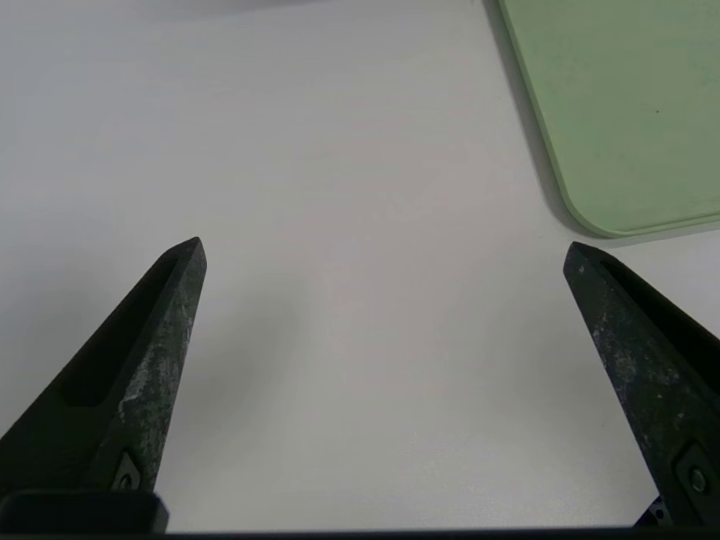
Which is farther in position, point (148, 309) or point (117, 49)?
point (117, 49)

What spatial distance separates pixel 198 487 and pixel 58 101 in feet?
0.91

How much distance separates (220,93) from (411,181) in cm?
14.8

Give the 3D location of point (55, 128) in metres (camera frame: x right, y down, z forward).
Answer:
(-0.212, -0.098, 0.329)

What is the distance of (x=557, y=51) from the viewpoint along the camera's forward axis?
34.8cm

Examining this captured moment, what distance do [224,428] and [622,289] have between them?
0.23 metres

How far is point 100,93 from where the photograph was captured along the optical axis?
337mm

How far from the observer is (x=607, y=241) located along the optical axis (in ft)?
1.02

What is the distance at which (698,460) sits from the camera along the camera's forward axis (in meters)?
0.08

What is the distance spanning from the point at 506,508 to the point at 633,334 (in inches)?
8.17

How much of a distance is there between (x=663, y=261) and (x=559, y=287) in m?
0.07

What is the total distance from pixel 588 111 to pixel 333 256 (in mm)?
203

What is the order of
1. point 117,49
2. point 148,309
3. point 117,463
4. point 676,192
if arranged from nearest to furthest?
point 117,463 < point 148,309 < point 676,192 < point 117,49

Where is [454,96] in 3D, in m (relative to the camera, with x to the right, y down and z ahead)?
(0.066, -0.121, 0.339)

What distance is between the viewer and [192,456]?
0.27 metres

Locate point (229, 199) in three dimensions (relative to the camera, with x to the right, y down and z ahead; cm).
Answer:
(-8.5, -4.6, 31.5)

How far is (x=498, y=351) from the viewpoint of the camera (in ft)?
0.95

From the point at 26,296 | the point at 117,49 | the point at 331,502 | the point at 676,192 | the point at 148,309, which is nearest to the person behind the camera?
the point at 148,309

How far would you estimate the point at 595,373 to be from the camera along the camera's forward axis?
28.8 cm

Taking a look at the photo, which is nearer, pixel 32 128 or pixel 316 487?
pixel 316 487

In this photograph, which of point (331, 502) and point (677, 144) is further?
point (677, 144)

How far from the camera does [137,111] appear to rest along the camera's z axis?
33.3cm

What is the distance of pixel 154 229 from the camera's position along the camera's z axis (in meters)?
0.31
